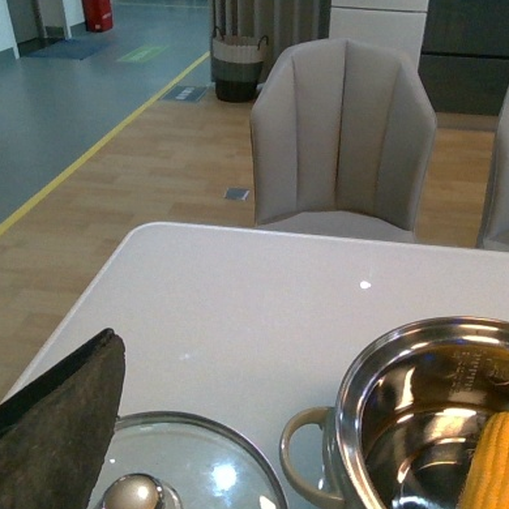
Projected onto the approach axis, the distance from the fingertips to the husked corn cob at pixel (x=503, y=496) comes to 12.2 cm.
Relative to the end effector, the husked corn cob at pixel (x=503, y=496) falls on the right.
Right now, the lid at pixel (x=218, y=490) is 40.6 cm from the gripper tips.
